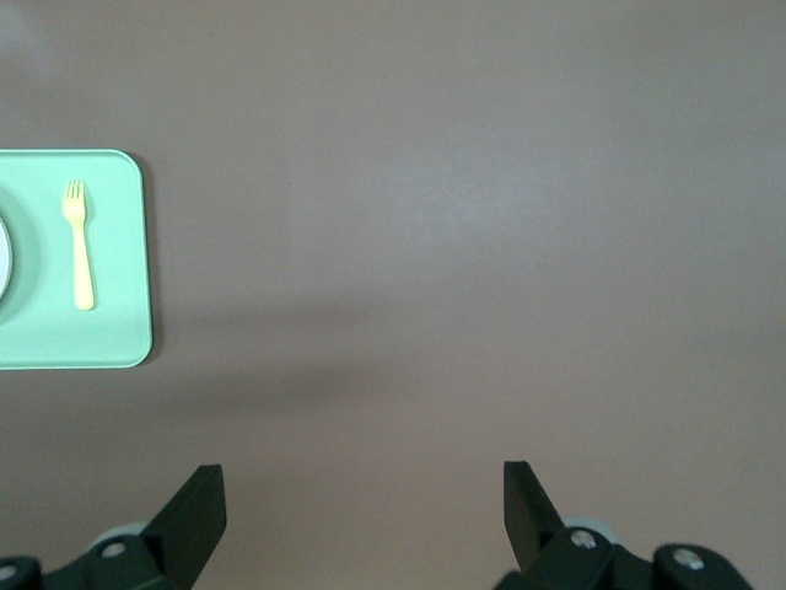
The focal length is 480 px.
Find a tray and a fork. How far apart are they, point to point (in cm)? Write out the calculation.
Tray: pixel (44, 332), depth ≈ 58.7 cm
Fork: pixel (75, 214), depth ≈ 57.0 cm
Offset in the image plane ≈ 15.3 cm
Depth offset = 58.7 - 57.0 = 1.7 cm
Distance = sqrt(offset in the image plane^2 + depth offset^2) = sqrt(15.3^2 + 1.7^2) = 15.4 cm
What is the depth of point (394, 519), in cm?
62.2
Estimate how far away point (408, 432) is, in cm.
61.1
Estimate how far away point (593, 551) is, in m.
0.10
